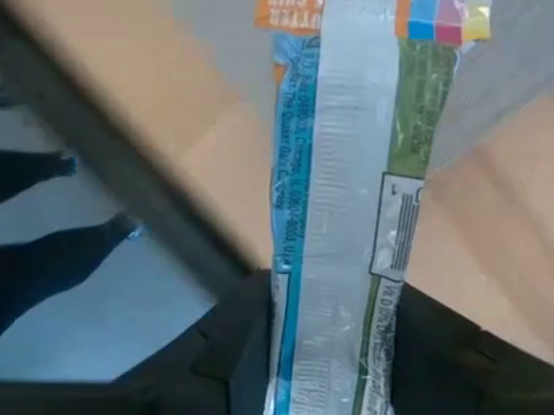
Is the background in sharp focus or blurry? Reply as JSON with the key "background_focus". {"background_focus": "blurry"}
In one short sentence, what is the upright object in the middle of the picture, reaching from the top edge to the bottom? It is a wrapped snack bar, seen from the back of its wrapper.
Looking at this photo, what's the depth of the black frame rail seen at [106, 176]? roughly 16.2 cm
Estimate the camera's range to the spot at pixel [141, 57]. roughly 15.0 cm
Does the spot at pixel [20, 40] fall at a range of less than 9 cm from the camera? Yes or no? no
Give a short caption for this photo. Gripper holding a wrapped snack bar
Depth reading at the granola bar seen at [342, 176]? roughly 7.8 cm
